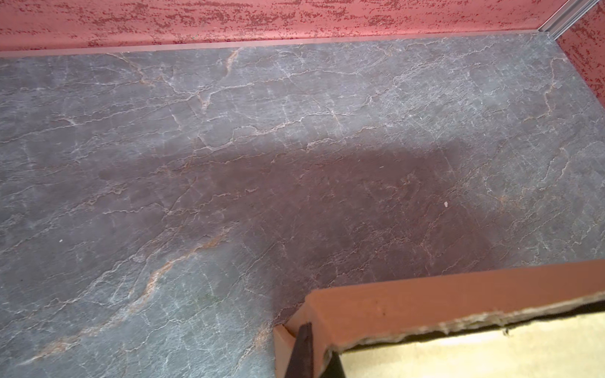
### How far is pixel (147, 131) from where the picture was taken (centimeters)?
29.6 cm

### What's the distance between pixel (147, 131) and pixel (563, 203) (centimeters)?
58.8 cm

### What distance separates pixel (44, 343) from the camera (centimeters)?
21.3 cm

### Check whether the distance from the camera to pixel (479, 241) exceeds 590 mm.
no

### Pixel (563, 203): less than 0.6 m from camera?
yes

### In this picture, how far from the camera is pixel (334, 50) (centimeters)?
39.5 cm

